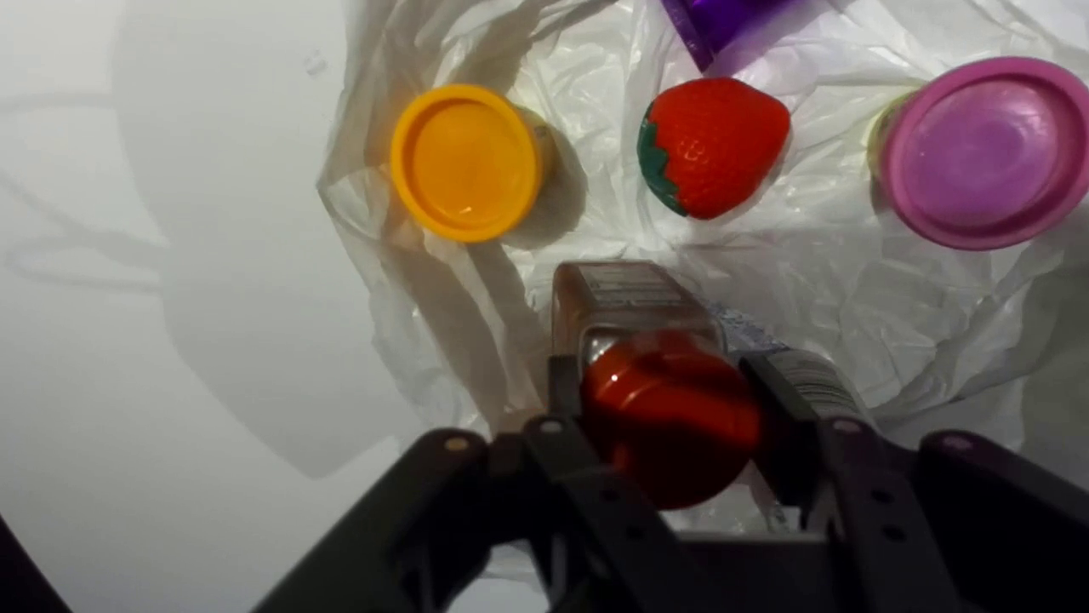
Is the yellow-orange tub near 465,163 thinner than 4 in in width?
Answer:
Yes
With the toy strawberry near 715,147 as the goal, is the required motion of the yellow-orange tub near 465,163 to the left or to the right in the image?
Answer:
Right
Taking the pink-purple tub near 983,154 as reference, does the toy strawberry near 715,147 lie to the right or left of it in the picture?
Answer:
Left
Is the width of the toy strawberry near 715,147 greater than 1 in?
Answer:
Yes
